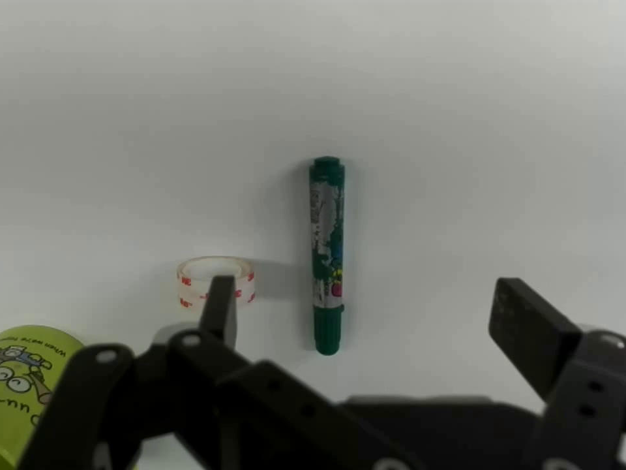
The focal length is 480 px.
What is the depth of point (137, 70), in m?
0.256
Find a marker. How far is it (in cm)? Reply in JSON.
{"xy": [328, 168], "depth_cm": 25.9}
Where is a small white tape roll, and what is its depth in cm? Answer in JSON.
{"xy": [197, 269], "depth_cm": 27.5}
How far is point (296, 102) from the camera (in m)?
0.262
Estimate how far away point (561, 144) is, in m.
0.271
